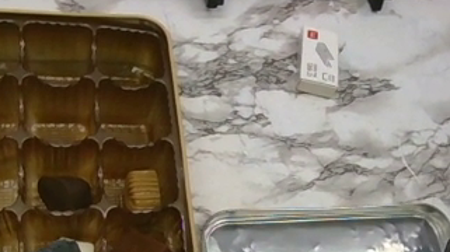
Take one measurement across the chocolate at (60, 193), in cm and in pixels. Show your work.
True size: about 3.1 cm
Opposite edges: (38, 193), (91, 193)
Apparent size = 91 - 38 = 53 px
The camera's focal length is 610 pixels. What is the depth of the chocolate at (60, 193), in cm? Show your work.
Depth = focal length * true size / apparent size = 610 * 3.1 / 53 = 35.7 cm
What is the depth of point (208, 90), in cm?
45.1
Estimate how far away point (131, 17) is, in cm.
38.8
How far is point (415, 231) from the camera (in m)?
0.45
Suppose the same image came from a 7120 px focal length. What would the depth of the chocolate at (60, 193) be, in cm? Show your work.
Depth = focal length * true size / apparent size = 7120 * 3.1 / 53 = 416.5 cm
